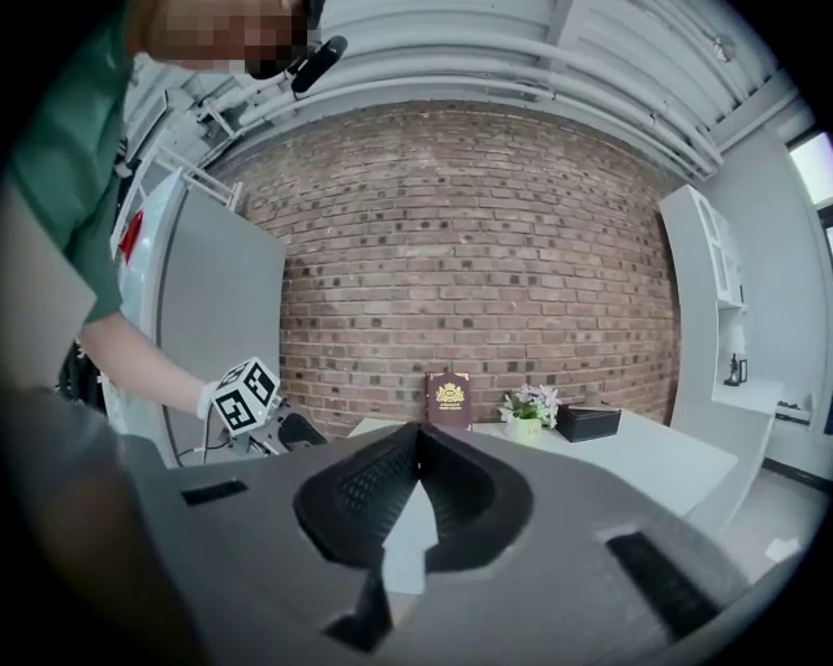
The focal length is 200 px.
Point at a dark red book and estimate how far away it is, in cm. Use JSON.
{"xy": [447, 389], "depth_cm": 68.3}
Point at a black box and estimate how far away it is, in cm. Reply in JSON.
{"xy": [582, 424], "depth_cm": 48.6}
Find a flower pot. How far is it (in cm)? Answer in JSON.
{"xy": [525, 431], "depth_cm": 55.8}
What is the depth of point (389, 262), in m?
0.789
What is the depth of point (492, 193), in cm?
76.1
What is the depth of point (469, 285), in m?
0.759
